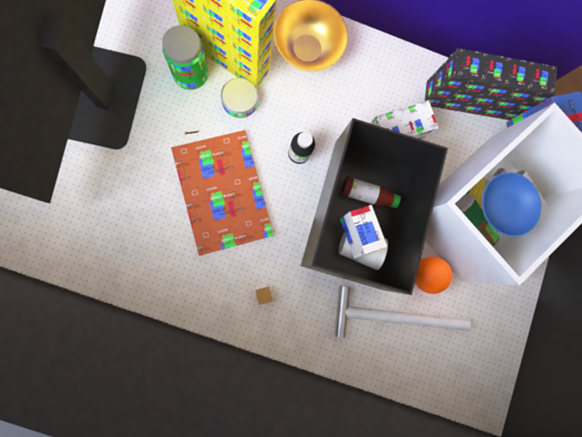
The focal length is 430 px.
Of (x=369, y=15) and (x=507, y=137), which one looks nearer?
(x=507, y=137)

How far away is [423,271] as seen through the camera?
0.932 meters

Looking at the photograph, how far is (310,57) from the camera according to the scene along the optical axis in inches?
40.36

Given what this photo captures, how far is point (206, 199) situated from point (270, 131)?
215mm

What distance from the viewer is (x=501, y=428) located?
0.976 m

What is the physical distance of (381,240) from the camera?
2.796 ft

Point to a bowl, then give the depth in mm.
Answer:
[511,204], 880 mm

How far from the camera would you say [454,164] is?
1036 mm

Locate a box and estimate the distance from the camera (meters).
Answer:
(409, 120), 0.953 meters

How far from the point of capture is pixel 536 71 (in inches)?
35.64

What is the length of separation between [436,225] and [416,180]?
13.1 centimetres

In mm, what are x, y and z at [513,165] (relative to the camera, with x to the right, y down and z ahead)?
(537, -129, 1044)

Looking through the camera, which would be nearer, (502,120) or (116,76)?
(116,76)

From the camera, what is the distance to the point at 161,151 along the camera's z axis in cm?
97.0

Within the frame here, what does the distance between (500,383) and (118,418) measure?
882 millimetres

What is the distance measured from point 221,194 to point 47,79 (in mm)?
388

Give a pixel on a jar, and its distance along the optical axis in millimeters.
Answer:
[185,57], 856 millimeters

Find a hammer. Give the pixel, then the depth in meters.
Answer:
(388,316), 0.953 meters

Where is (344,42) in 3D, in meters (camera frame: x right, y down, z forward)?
(0.122, -0.401, 0.985)

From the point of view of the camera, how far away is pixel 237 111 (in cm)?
96.1

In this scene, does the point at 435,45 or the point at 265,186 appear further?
the point at 435,45
